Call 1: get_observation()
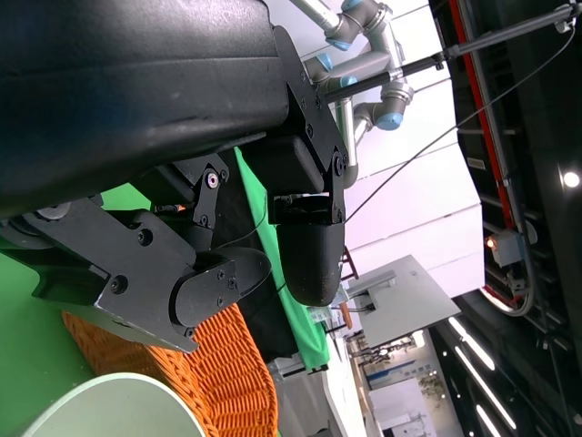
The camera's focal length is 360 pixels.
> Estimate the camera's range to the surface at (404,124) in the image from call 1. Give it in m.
1.88 metres.
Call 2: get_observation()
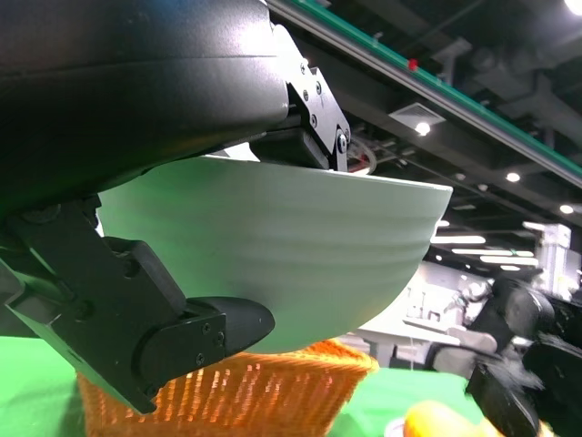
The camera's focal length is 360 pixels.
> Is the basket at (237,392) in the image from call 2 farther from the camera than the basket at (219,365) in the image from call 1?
No.
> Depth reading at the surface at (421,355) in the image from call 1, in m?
4.70 metres.
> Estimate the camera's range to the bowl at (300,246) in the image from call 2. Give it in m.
0.11 metres.
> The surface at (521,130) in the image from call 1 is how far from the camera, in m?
3.42 metres.
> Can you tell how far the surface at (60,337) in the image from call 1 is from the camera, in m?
0.29 metres.
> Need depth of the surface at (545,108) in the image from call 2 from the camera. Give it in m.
3.51 metres.
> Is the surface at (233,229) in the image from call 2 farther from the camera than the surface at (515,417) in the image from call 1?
No.
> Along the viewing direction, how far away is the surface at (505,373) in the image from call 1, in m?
4.81 metres.
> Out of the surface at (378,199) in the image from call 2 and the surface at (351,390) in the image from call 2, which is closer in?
The surface at (378,199) in the image from call 2.
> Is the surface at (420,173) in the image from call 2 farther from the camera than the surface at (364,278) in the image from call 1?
Yes.
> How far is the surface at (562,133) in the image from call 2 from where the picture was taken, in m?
3.84 metres.
